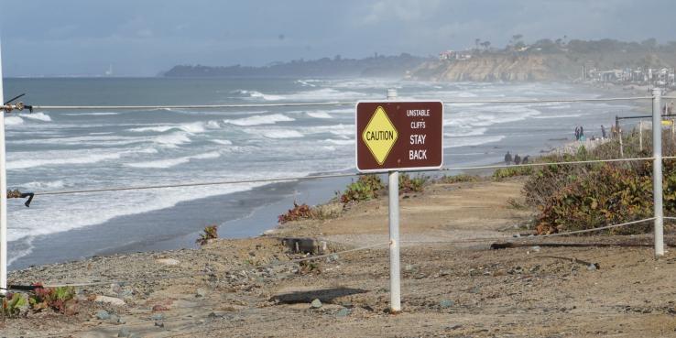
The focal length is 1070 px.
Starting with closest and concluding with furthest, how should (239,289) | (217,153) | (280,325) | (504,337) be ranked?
1. (504,337)
2. (280,325)
3. (239,289)
4. (217,153)

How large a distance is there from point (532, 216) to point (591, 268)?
5520 mm

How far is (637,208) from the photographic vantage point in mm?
11469

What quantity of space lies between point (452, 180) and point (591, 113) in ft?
132

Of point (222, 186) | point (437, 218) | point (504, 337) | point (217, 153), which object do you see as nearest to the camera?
point (504, 337)

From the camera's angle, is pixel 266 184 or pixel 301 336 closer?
pixel 301 336

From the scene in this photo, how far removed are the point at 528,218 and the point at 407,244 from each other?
8.10 ft

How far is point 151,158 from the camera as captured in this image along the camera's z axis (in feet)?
116

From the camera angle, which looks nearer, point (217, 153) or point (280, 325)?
point (280, 325)

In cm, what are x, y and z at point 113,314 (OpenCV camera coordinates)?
(-182, 118, 865)

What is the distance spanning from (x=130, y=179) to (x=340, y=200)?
37.4ft

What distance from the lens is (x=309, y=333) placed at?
23.0 feet

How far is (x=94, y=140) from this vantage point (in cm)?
4328

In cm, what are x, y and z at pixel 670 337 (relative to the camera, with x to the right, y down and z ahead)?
(185, 94, 596)

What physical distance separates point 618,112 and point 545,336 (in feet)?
178

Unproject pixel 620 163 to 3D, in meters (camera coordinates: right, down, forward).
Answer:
(3.50, -0.07, 13.22)

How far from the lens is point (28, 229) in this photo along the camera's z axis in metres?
18.8

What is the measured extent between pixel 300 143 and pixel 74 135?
11382 millimetres

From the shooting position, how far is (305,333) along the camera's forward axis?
704 centimetres

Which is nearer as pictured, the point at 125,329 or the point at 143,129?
the point at 125,329

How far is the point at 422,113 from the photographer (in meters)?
7.34

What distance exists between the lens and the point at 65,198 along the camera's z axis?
75.3ft

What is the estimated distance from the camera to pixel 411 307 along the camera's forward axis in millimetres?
8000
